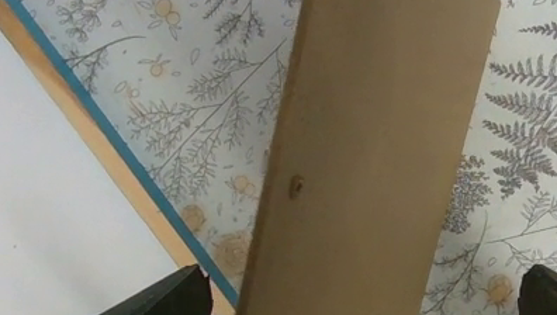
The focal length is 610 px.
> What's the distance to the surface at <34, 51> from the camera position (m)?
0.44 m.
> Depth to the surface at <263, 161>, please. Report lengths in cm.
43 cm.
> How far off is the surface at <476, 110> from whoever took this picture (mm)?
395 mm.
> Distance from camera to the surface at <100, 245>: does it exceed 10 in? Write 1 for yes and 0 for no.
1
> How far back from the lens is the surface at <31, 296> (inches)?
19 in.
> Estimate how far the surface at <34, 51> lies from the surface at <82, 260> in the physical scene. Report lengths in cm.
15 cm.
